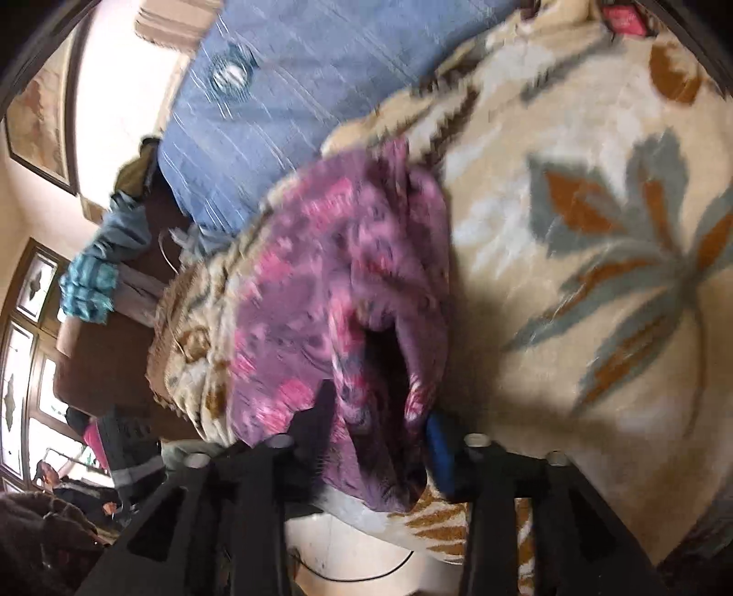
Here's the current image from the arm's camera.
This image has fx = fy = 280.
Depth of the spot at <164, 433> from the viewer? (in centimeters) Use a full sentence.
The estimated depth of the spot at <164, 433> from the camera is 63.3 cm.
How far are the spot at <164, 433> and the spot at <553, 138> from each other? (in centimeters) Use a full sentence.
The spot at <164, 433> and the spot at <553, 138> sit about 101.6 cm from each other.
Please give distance of the spot at <313, 229> from the spot at <164, 212>. (in centimeters) Use a full sentence.
The distance separating the spot at <313, 229> and the spot at <164, 212> is roughly 91.9 cm.
depth check: the spot at <507, 329> vs the spot at <614, 310>, which is farther
Use a full sentence.
Ranking the spot at <507, 329> and the spot at <614, 310> by depth, the farther comes out as the spot at <507, 329>.
